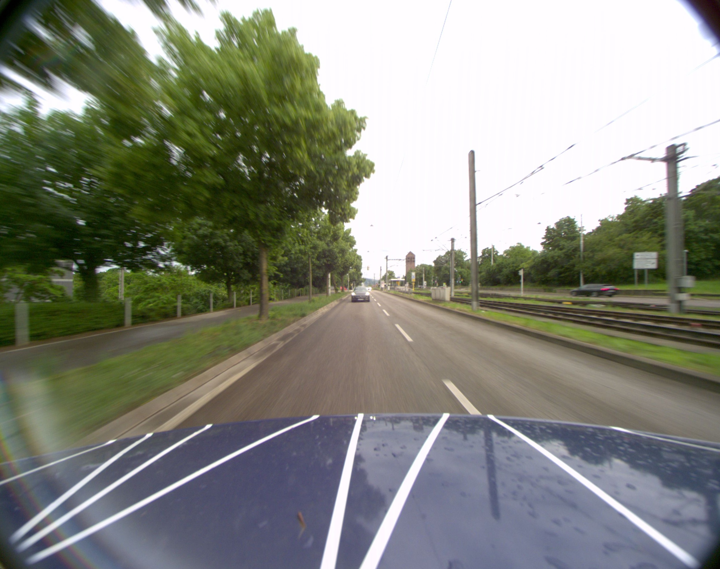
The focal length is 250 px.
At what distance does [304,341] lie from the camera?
774 cm

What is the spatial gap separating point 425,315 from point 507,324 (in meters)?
4.74

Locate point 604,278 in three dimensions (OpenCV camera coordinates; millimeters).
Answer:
(32753, -1210, 34103)

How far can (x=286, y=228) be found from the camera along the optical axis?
9742 millimetres

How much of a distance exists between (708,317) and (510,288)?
39.7 meters

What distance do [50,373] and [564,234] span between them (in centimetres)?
6401

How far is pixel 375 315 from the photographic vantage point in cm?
1364

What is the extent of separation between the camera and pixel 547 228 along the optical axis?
51811 millimetres

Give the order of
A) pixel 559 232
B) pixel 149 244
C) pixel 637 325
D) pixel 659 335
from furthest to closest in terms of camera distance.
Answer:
pixel 559 232 → pixel 149 244 → pixel 637 325 → pixel 659 335

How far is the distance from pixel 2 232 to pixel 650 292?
43.9 metres

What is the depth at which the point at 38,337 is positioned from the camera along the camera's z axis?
6.94m

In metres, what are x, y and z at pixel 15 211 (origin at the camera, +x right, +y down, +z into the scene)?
(-9.92, -2.16, 7.25)

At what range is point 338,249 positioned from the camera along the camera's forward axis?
26354 mm

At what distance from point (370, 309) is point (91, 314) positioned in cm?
1273

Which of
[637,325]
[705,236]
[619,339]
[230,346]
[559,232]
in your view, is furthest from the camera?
[559,232]

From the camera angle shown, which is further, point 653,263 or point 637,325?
point 653,263

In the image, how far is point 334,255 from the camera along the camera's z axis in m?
26.5

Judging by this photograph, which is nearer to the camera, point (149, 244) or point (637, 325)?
point (637, 325)

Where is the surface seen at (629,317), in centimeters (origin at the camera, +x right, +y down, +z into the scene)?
(1230, 137, 1158)

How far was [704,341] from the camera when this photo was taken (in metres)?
6.94

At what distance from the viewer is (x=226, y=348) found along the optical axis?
6.20 m

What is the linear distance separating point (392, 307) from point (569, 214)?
168 feet

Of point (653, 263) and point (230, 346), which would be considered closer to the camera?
point (230, 346)
